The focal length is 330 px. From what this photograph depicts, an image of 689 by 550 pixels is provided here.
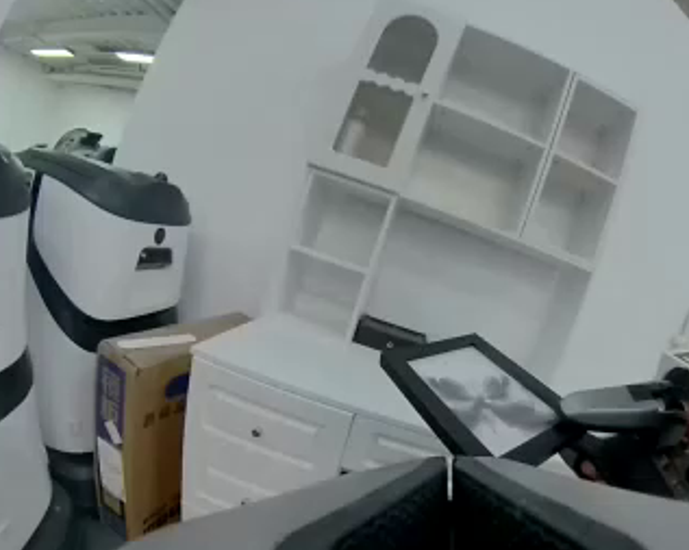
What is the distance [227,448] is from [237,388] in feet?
0.549

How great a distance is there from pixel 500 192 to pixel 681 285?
100.1 centimetres

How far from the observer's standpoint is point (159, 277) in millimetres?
1106

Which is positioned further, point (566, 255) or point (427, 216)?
point (427, 216)

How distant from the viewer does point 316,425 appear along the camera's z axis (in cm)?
68.8

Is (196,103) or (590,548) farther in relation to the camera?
(196,103)

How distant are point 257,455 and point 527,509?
0.794 meters

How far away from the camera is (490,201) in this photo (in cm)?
113.4

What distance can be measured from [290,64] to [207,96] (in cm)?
38.6

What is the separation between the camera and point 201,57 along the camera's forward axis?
139.8 cm

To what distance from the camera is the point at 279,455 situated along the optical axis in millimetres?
712

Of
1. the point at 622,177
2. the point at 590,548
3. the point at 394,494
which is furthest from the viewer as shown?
the point at 622,177

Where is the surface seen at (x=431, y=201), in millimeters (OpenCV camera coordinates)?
(250, -225, 950)

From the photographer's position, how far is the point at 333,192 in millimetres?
1250

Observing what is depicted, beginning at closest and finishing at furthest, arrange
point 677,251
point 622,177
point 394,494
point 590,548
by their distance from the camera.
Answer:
point 590,548
point 394,494
point 622,177
point 677,251

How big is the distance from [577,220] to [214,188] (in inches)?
57.08

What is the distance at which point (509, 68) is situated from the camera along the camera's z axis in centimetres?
99.3

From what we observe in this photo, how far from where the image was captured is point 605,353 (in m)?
1.068

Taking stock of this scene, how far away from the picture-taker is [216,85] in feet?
4.522

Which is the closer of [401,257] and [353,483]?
[353,483]

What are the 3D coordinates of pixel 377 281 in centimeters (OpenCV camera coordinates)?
(12.0, 2.4, 124.4)

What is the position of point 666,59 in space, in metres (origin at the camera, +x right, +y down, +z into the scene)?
(1.424, -1.120, 0.924)

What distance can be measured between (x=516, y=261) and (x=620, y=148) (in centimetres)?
58.2
